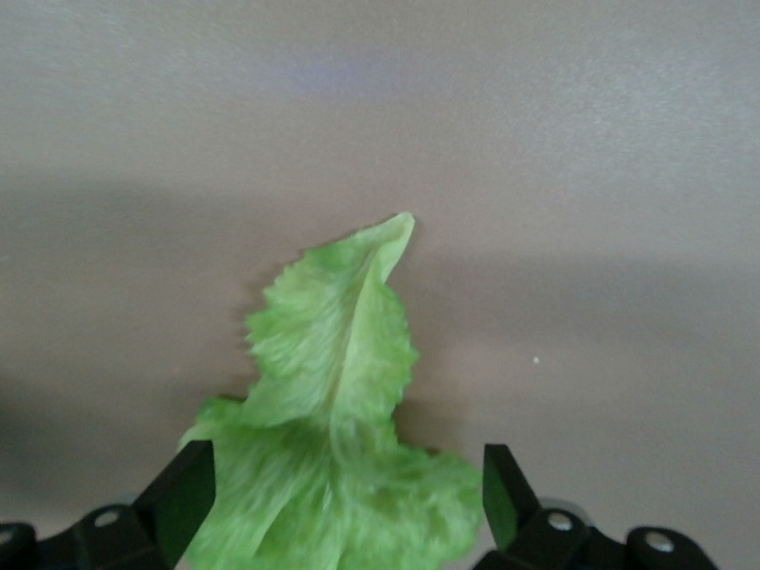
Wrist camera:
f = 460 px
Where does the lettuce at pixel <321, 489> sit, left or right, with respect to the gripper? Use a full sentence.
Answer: The side of the gripper that the lettuce at pixel <321, 489> is on is the left.
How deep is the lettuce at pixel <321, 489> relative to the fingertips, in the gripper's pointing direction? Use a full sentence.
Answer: Looking down the gripper's axis, the fingertips are behind the lettuce at pixel <321, 489> by 12 millimeters.
